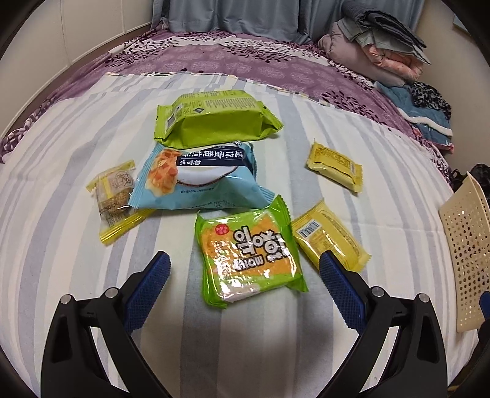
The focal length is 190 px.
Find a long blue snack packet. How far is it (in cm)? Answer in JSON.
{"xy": [215, 177], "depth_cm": 13.1}
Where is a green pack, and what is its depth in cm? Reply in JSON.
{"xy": [210, 118], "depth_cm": 18.4}
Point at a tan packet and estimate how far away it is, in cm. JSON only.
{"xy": [330, 163], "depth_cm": 19.7}
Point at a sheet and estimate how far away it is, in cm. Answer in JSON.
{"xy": [281, 342], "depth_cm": 10.8}
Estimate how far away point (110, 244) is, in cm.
12.7
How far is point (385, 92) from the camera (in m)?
0.703
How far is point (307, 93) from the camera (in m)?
0.490
